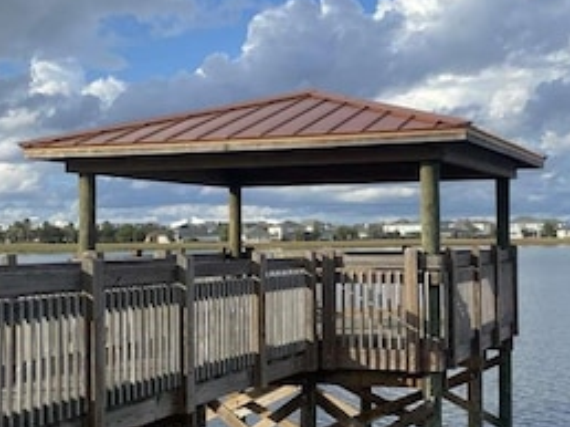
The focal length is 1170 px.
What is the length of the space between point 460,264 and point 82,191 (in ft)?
16.8

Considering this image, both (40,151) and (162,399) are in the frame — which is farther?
(40,151)

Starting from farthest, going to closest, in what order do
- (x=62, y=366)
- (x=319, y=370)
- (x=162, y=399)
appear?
(x=319, y=370) → (x=162, y=399) → (x=62, y=366)

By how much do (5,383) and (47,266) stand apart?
3.29ft

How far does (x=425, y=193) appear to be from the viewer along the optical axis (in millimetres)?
14482

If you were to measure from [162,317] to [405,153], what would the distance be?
4788 mm

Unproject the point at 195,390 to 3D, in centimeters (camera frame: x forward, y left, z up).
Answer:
(1139, 87, -173)

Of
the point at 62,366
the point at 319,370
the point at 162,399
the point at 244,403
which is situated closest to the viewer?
the point at 62,366

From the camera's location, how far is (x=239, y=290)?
12.4 m

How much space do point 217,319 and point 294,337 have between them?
2.28 metres

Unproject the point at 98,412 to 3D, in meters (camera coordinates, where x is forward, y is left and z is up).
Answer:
(9.46, 1.51, -1.61)

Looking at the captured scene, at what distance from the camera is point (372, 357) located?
14442 mm

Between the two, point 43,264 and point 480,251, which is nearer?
point 43,264

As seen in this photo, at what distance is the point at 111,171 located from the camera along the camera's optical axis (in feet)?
51.4

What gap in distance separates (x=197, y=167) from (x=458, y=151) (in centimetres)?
342

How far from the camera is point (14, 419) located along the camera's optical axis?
334 inches

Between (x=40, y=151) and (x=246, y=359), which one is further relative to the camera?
(x=40, y=151)

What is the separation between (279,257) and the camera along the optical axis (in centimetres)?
1381

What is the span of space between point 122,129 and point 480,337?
586 centimetres

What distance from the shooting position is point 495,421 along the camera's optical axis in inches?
803

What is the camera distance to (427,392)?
15174 millimetres

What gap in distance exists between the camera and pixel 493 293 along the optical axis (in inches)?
690

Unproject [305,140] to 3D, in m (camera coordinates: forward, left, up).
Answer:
(14.05, -0.26, 0.87)
